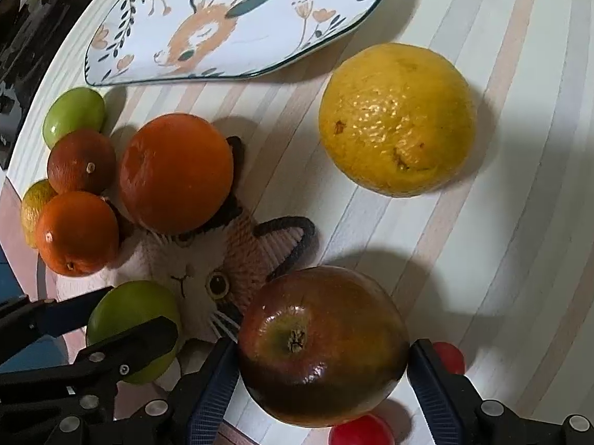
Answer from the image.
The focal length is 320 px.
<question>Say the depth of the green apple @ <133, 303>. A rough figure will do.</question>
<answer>Around 15 cm.</answer>
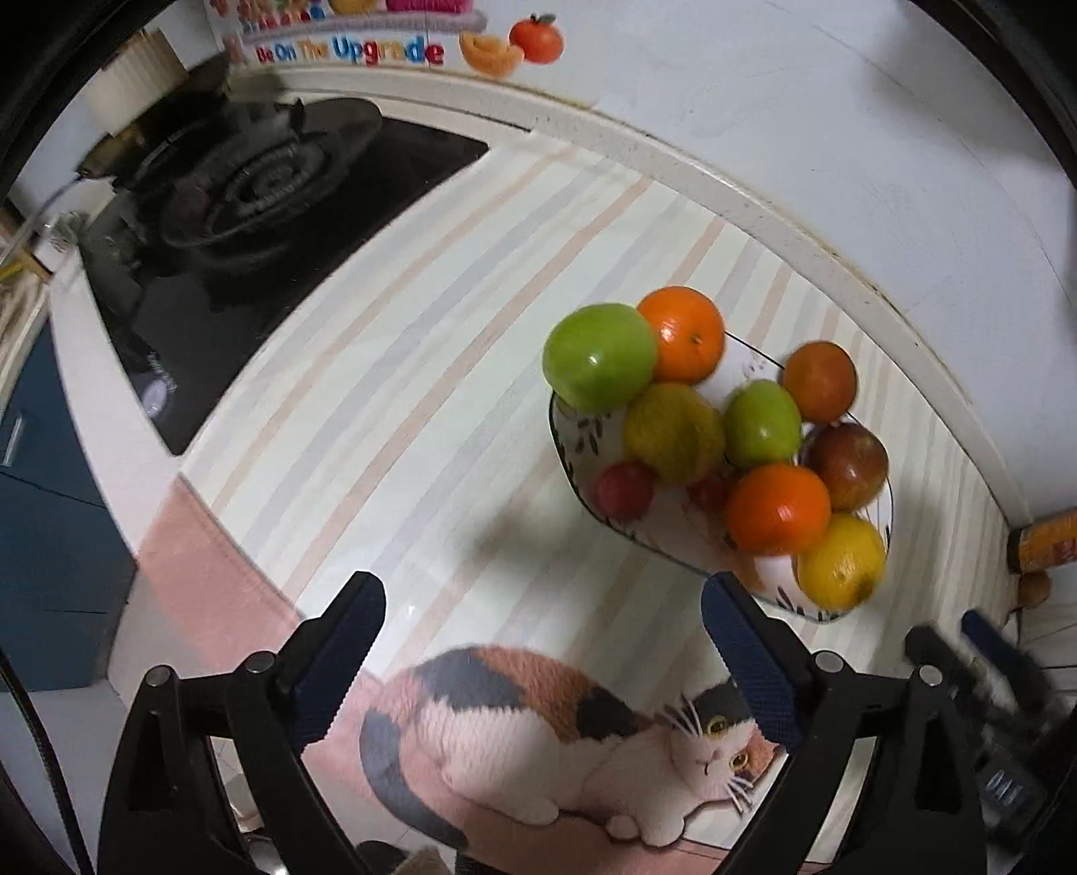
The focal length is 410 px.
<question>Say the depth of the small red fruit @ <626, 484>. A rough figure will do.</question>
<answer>Around 20 cm.</answer>
